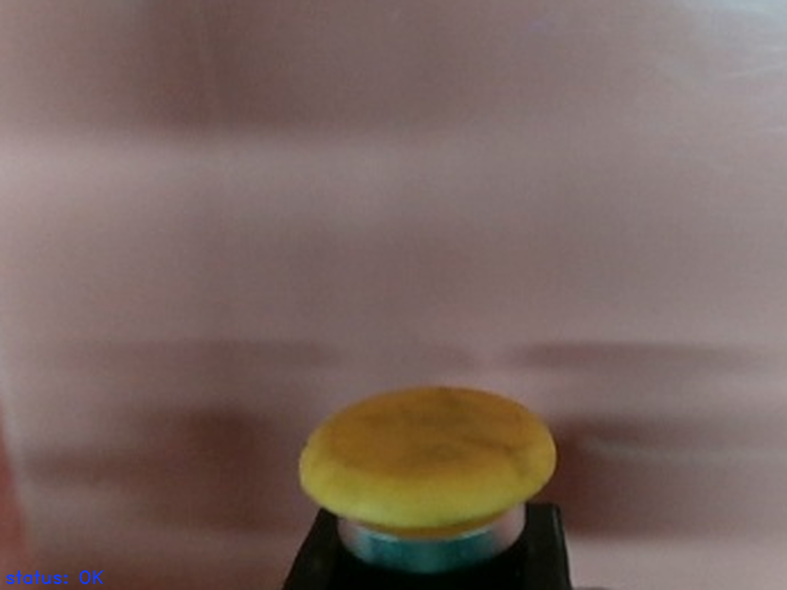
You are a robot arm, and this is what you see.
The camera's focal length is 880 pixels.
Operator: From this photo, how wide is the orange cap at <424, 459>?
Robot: 0.039 meters wide.
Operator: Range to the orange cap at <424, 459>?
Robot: That's 0.129 meters.
